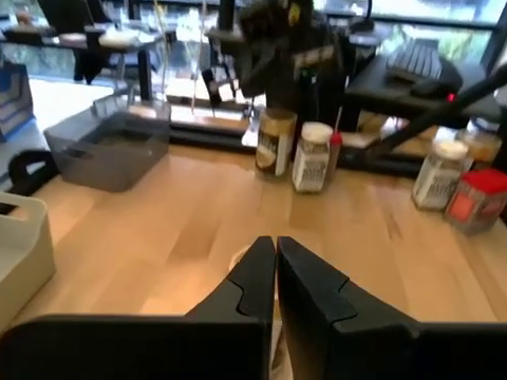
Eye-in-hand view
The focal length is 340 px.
<question>how long the jar at (446,165) in real life
(Unit: cm) No need to be exact.</question>
<answer>11cm</answer>
<question>For this image, determine the depth of the jar at (446,165). (Unit: cm) No need to be exact.</question>
<answer>49cm</answer>
